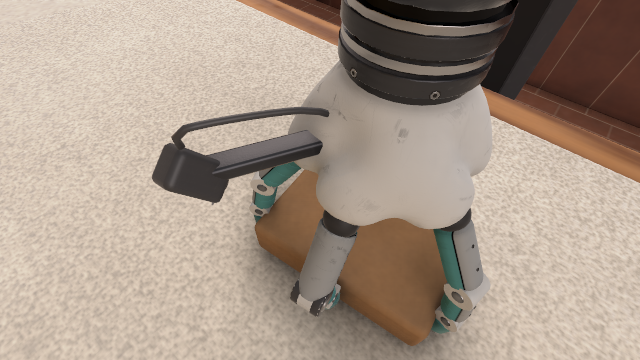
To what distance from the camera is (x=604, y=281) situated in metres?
0.252

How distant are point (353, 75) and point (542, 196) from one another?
28.3 centimetres

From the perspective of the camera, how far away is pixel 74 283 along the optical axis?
0.237m

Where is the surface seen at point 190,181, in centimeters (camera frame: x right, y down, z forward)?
(-5.1, 0.1, 12.2)

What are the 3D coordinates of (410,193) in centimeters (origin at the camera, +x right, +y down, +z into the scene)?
(3.6, 0.5, 12.5)

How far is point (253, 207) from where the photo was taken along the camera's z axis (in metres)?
0.238

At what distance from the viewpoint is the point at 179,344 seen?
0.214 metres

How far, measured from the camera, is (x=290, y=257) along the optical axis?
0.754 feet

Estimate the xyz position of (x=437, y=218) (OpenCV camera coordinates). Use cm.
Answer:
(5.0, 1.6, 13.3)

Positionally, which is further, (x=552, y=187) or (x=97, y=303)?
(x=552, y=187)

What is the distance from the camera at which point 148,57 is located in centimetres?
43.0

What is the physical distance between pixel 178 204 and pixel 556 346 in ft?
1.045

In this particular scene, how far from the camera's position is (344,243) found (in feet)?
0.482

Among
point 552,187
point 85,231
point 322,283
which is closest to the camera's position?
point 322,283

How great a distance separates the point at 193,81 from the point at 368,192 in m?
0.353

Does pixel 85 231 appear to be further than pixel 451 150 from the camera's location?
Yes

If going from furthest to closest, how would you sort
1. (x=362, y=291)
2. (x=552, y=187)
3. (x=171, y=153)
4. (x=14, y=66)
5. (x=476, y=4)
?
(x=14, y=66)
(x=552, y=187)
(x=362, y=291)
(x=171, y=153)
(x=476, y=4)

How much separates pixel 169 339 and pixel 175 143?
168mm

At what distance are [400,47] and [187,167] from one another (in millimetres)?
87

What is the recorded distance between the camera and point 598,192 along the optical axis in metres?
0.308

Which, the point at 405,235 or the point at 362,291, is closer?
the point at 362,291

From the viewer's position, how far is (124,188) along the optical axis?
0.293 metres

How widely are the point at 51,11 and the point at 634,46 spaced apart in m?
1.991
